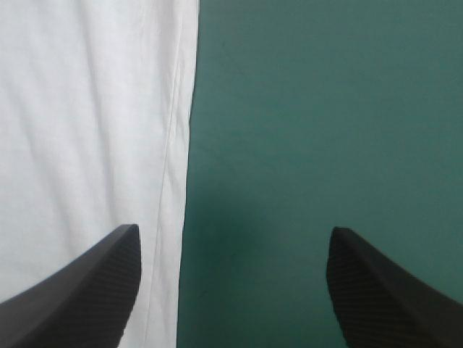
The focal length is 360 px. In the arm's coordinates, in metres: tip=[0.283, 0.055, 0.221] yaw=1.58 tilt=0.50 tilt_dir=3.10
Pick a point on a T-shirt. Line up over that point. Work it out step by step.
T-shirt: pixel (87, 145)
Spot straight below the gripper: (226, 226)
Offset right in the image ≈ -0.100 m
Offset up in the image ≈ 0.057 m
Image right, in the arm's axes = (cos(yaw), sin(yaw)) = (cos(1.58), sin(1.58)) = (-0.009, 1.000)
Image up, in the arm's axes = (-sin(yaw), cos(yaw)) = (-1.000, -0.009)
Move = offset right · image right + offset up · image up = -0.100 · (-0.009, 1.000) + 0.057 · (-1.000, -0.009) = (-0.056, -0.101) m
Goal = tip + move = (0.283, 0.055) + (-0.056, -0.101) = (0.227, -0.046) m
Distance to move = √((-0.056)² + (-0.101)²) = 0.115 m
Already lined up (within 0.02 m)? 0.115 ≥ 0.02, so no
